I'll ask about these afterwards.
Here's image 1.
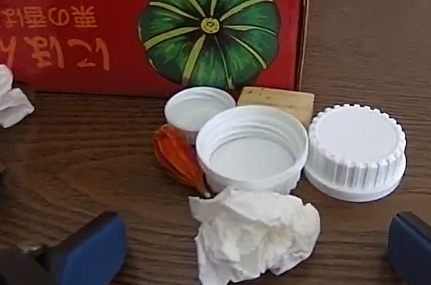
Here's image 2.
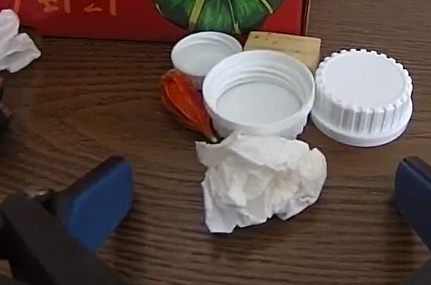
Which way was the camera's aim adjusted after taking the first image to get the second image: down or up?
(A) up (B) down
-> (B) down
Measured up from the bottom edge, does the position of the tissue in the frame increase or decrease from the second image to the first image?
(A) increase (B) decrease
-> (B) decrease
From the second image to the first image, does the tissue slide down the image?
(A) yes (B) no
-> (A) yes
